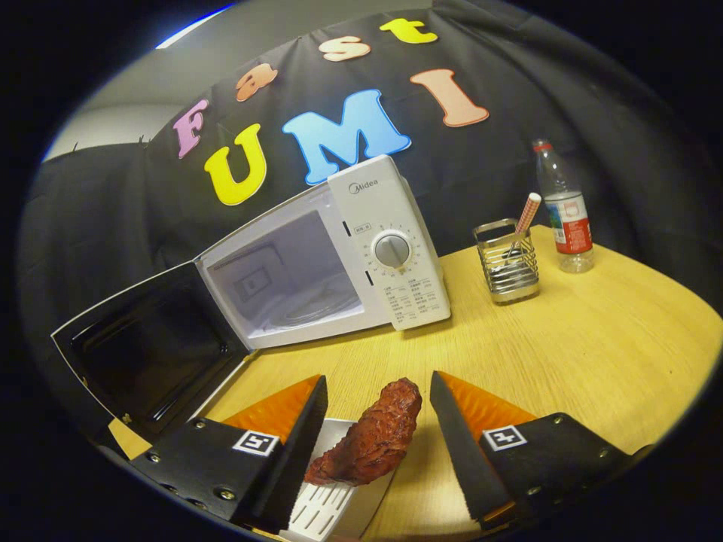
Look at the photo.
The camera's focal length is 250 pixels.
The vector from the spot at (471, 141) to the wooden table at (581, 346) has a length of 0.669 metres.
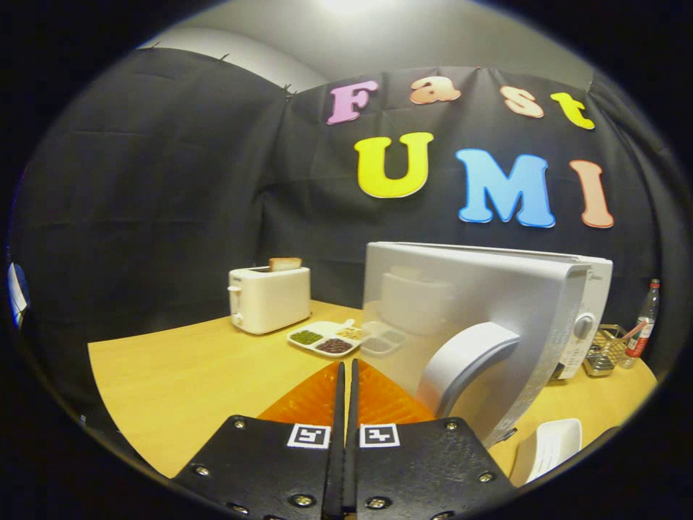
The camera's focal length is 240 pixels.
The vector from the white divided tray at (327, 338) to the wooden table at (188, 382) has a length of 0.303 metres.
